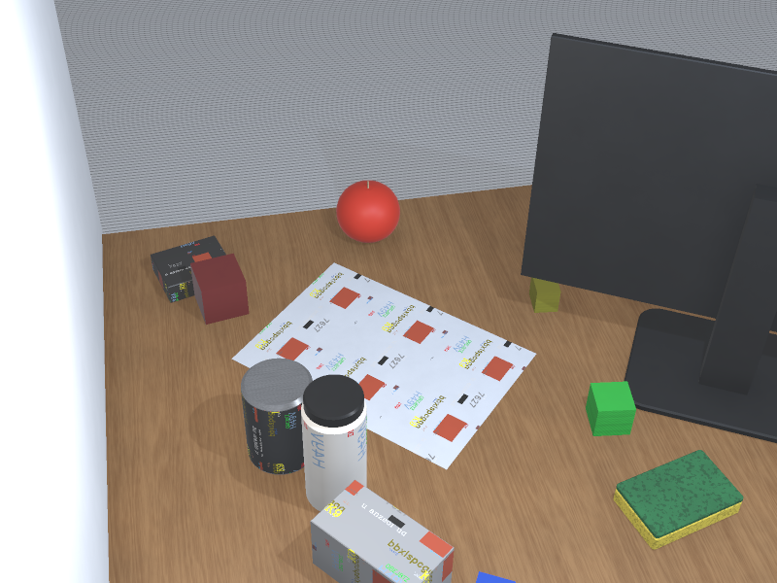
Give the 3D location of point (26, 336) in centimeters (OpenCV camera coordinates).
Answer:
(-26.0, 3.3, 78.6)

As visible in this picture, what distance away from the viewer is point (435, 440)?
1.207 m

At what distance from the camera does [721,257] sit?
3.840ft

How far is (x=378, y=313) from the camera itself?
135.6 cm

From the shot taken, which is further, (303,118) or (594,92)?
(303,118)

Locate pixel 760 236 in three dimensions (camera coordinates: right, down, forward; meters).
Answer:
(0.378, -0.056, 1.106)

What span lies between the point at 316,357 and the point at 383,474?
0.192 metres

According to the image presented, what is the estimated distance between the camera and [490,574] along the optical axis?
103.8cm

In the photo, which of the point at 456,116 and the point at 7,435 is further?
the point at 456,116

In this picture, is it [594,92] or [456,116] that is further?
[456,116]

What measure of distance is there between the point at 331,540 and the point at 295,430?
5.39 inches

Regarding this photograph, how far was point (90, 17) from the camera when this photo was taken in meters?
3.124

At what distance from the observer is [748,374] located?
1.229 meters

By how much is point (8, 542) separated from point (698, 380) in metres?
0.858

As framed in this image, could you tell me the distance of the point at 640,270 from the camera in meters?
1.217

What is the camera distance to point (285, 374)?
112.7 centimetres

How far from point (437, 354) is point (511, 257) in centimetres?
20.8
